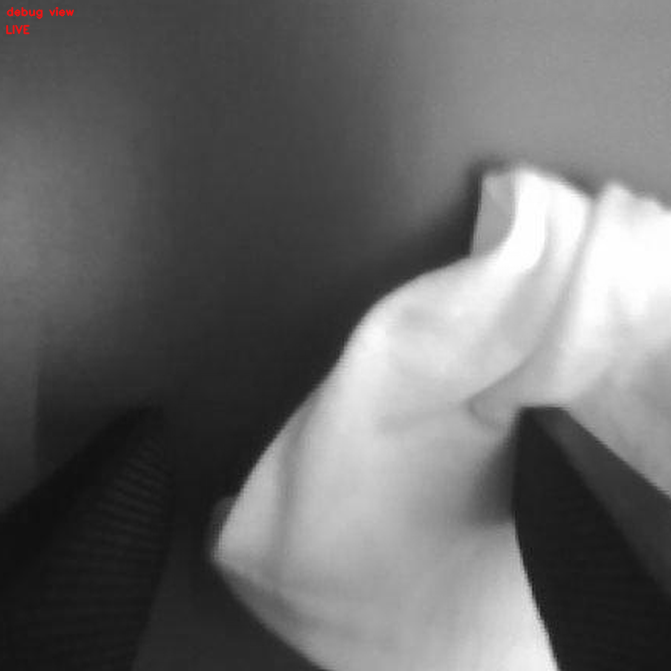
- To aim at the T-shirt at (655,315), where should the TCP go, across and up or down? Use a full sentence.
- The gripper is lined up with the T-shirt at (655,315) once it moves 0.046 m to the right and 0.023 m up.
